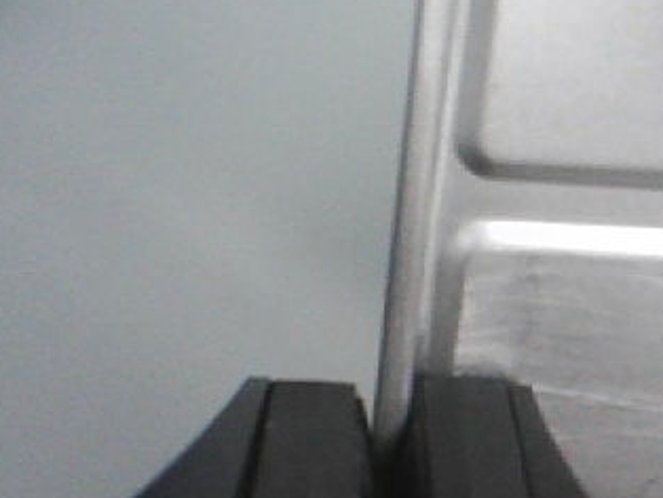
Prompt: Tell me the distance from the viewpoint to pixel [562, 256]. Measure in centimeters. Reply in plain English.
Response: Along the camera's viewing axis, pixel [562, 256] is 12.6 cm out.

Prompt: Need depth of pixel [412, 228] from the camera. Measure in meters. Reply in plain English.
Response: Pixel [412, 228] is at a depth of 0.118 m.

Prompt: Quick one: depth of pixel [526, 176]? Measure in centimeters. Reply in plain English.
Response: Along the camera's viewing axis, pixel [526, 176] is 12.3 cm out.

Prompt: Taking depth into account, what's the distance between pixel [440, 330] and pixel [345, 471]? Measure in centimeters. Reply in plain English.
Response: Pixel [440, 330] and pixel [345, 471] sit about 3.1 cm from each other.

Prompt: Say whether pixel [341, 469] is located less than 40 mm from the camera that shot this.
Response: nope

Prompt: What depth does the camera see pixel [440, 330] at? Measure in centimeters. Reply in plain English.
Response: The z-distance from the camera to pixel [440, 330] is 12.2 cm.

